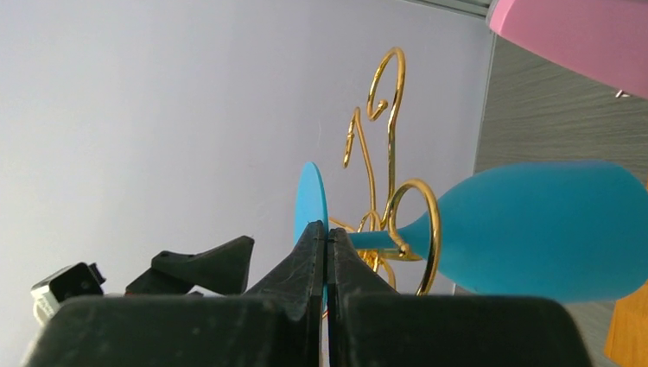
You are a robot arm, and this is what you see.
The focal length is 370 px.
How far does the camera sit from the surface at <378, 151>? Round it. 76 cm
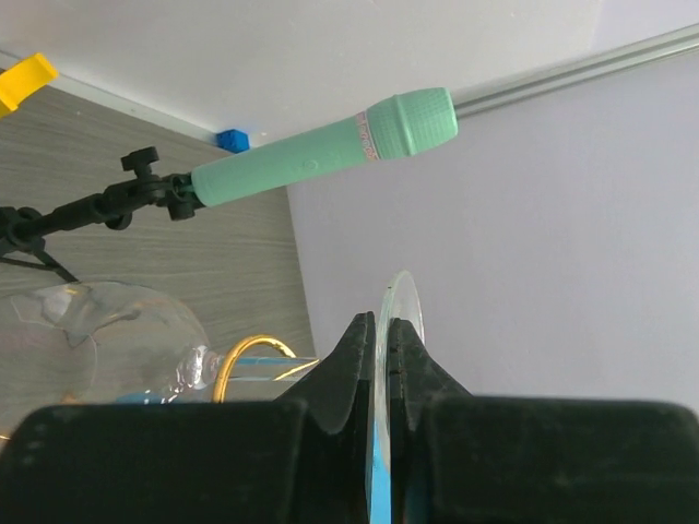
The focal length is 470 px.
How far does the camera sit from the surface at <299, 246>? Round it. 94 cm
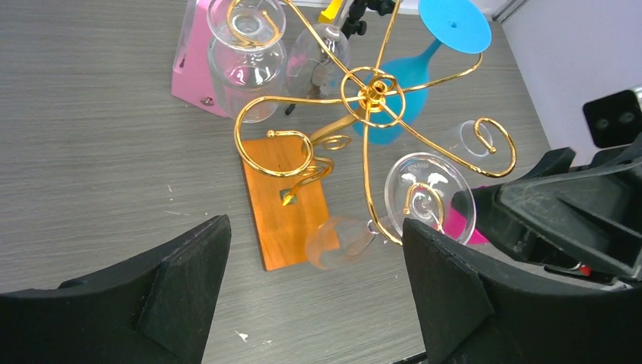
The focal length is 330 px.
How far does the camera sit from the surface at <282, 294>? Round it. 50 cm
